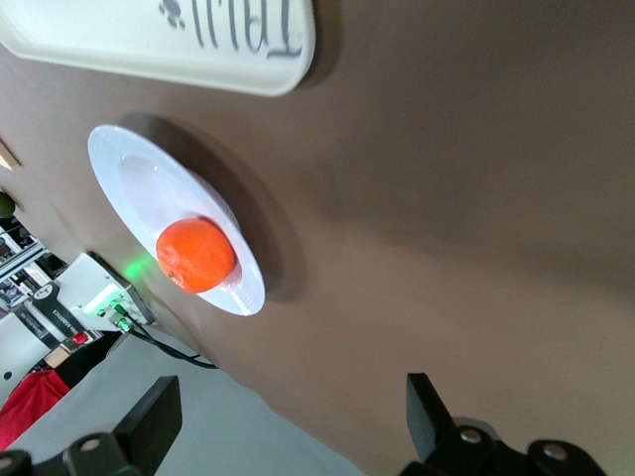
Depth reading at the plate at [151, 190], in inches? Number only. 15.0
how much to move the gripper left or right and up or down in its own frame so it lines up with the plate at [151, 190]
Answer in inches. left: 6.1 / up: 3.2
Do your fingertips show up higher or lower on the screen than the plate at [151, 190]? lower
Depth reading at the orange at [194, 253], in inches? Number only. 13.4
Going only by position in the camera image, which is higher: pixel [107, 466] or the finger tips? the finger tips
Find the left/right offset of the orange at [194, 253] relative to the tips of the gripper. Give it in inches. left: 3.9
